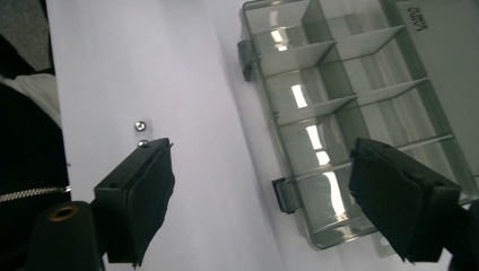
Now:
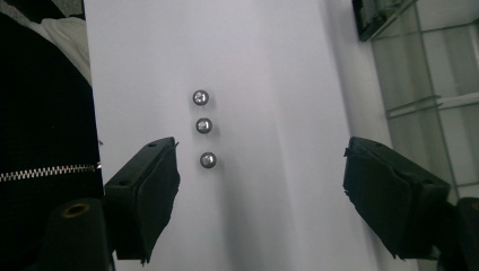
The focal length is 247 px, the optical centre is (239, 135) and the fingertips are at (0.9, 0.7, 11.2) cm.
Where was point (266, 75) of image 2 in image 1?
[186, 107]
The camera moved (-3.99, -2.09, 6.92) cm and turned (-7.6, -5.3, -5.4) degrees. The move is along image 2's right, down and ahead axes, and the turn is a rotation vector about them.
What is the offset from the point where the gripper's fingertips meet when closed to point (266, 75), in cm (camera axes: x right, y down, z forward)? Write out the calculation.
Same point in image 1: (186, 107)
Lens distortion: small
With the camera's turn undone = (186, 107) rotated by (7.6, 5.3, 5.4) degrees = (213, 70)
Parallax in x = 213 - 266 = -53 px
Pixels from centre = 213 - 239 = -26 px
Depth = (focal length * move right - pixels from centre * move ahead) / parallax = (247 * (-3.99) - (-26) * 6.92) / (-53) = (-985.53 - (-179.92)) / (-53) = -805.61 / (-53) = 15.2 cm
Right of the camera = (x - centre x) * depth / focal length = (266 - 239) * 15.2 / 247 = 1.7 cm
Down from the camera = (y - centre y) * depth / focal length = (75 - 135) * 15.2 / 247 = -3.7 cm
Offset = (right, down, depth) - fingertips = (1.7, -3.7, 15.2) - (0.9, 0.7, 11.2) = (0.8, -4.4, 4.0) cm
Between the fingers? no
